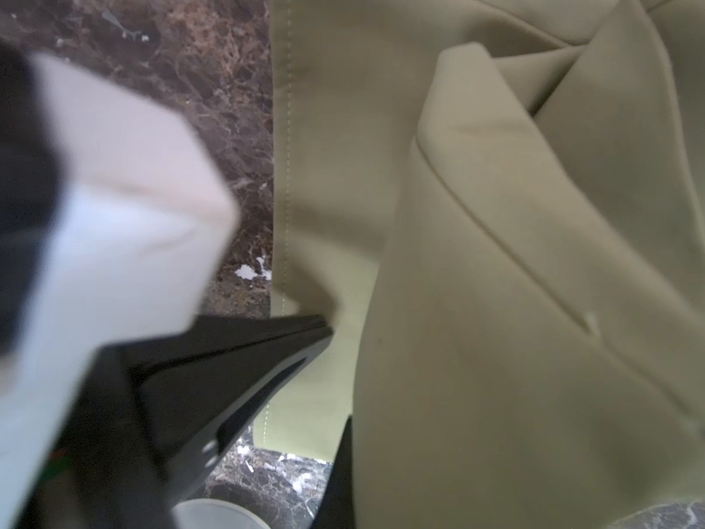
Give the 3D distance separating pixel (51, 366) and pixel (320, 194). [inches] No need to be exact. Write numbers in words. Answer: four inches
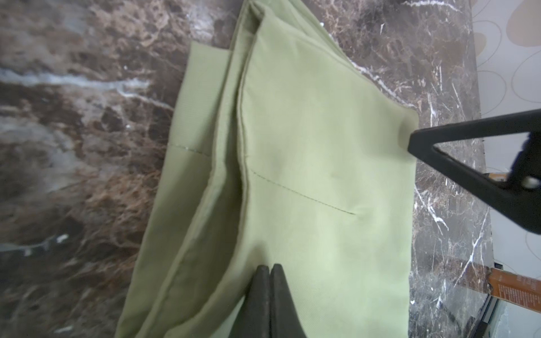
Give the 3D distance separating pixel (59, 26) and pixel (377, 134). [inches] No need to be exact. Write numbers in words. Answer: eight inches
